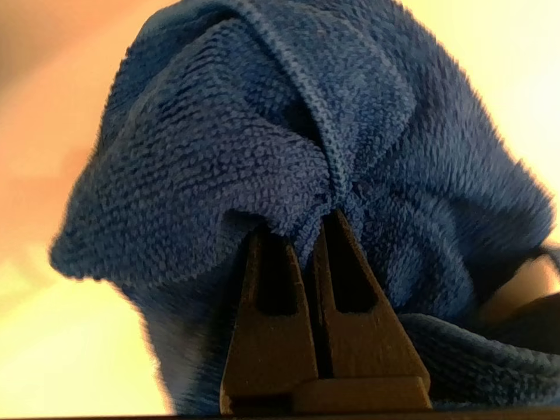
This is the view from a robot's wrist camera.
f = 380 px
What's the length of the vector from the surface at [494, 221] to the surface at [451, 269] in inches? Roughly is fine. Answer: It's about 1 inch.
Let me know the depth of the surface at [382, 213]. Use inches. Roughly is fine. Answer: Maybe 5 inches.
i need the depth for the surface at [451, 269]
Use inches. Roughly is fine. Answer: I'd estimate 5 inches.
From this vantage point, how far off is the surface at [430, 216] in inches? Roughly is fine. Answer: About 5 inches from the camera.
